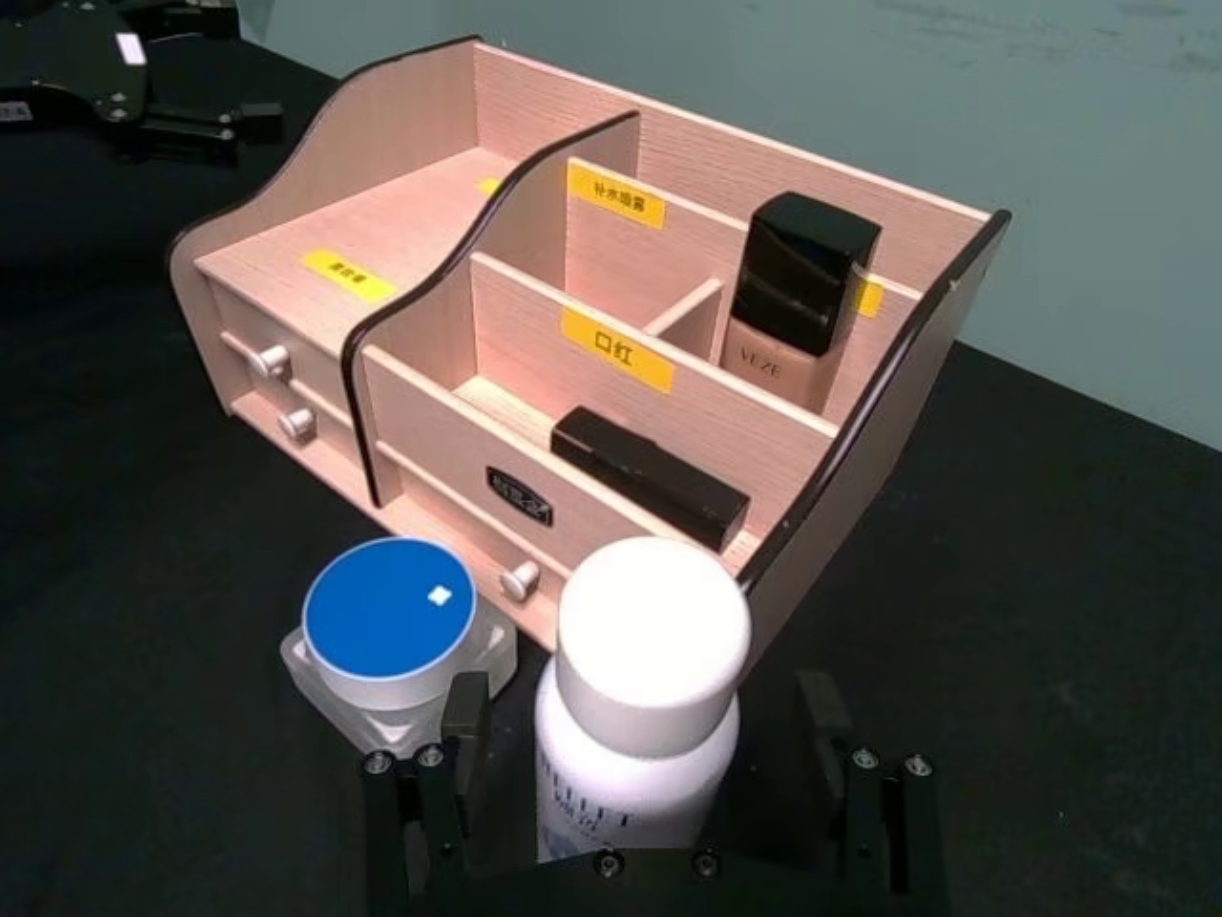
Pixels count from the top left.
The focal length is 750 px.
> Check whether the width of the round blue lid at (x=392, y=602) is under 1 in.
No
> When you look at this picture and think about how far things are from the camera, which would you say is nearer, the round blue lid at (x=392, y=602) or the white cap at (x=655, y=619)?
The white cap
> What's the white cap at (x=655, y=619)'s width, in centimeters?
3.5 cm
